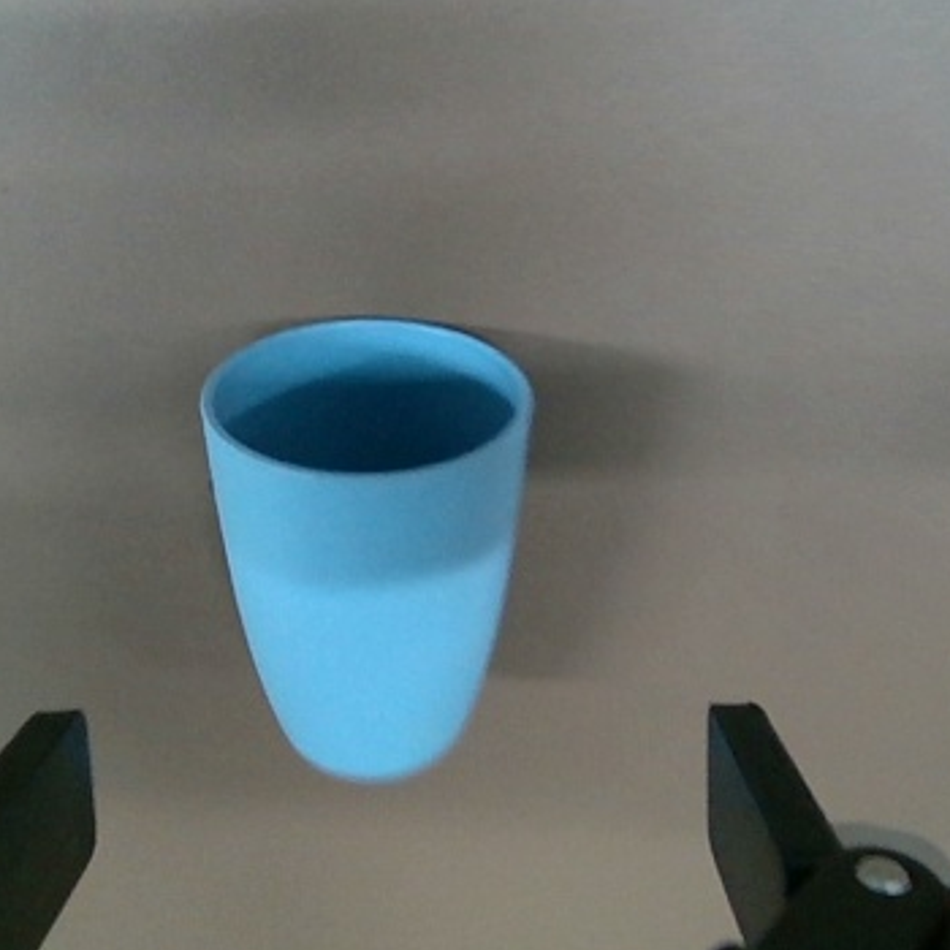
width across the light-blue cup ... 7.1 cm.
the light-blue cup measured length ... 12.2 cm.
